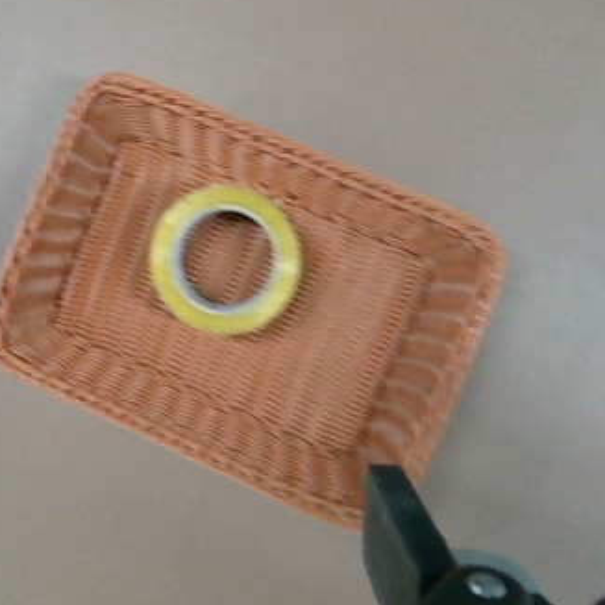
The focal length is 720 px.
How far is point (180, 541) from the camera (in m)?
0.592
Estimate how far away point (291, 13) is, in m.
0.602
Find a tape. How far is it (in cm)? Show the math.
Pixel: (230, 321)
Opposite edges: (171, 206), (278, 313)
Size in pixels = sqrt((278 - 171)**2 + (313 - 206)**2) = 151 px
True size ~ 11.8 cm
Depth = focal length * true size / size in pixels = 720 * 11.8 / 151 = 56.3 cm
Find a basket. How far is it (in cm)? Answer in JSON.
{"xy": [104, 337], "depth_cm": 60.0}
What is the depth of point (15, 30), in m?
0.618
